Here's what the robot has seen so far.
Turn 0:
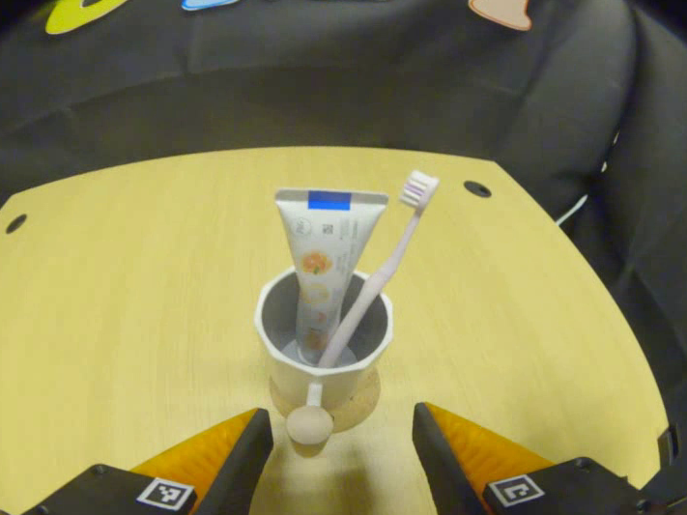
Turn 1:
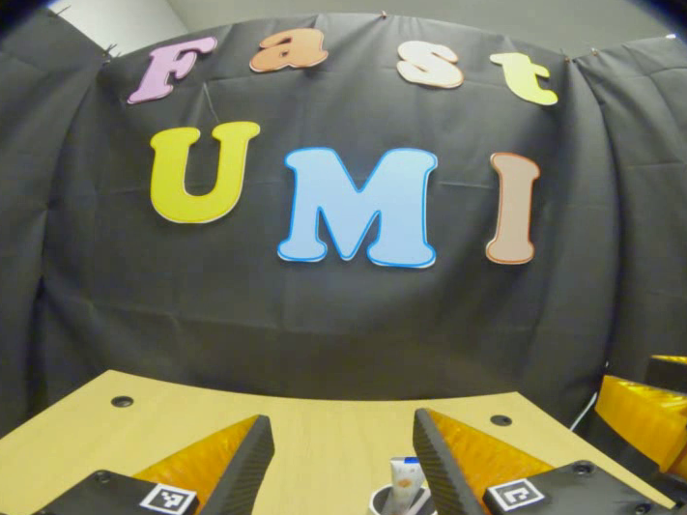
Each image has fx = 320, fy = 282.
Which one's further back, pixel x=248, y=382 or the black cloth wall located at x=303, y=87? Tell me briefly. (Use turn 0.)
the black cloth wall located at x=303, y=87
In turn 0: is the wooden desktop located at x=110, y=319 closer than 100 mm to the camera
No.
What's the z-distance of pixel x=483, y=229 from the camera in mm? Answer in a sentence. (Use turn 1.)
Pixel x=483, y=229 sits about 682 mm away.
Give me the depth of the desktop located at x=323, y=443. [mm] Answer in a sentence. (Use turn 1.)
The camera is 499 mm from the desktop located at x=323, y=443.
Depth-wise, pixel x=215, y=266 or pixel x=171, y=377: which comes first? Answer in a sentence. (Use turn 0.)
It looks like pixel x=171, y=377 is nearer.
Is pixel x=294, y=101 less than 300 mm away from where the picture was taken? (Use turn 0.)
No.
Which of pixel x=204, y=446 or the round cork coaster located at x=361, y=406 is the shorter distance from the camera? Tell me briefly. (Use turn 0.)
Pixel x=204, y=446.
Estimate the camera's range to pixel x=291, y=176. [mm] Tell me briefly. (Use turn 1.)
Somewhere near 688 mm.
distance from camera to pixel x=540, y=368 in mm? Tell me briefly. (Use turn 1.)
Estimated at 668 mm.
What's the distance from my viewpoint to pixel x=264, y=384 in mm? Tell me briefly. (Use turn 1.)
Depth: 685 mm.
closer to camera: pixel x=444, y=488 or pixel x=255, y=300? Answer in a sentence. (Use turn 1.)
Pixel x=444, y=488 is closest.
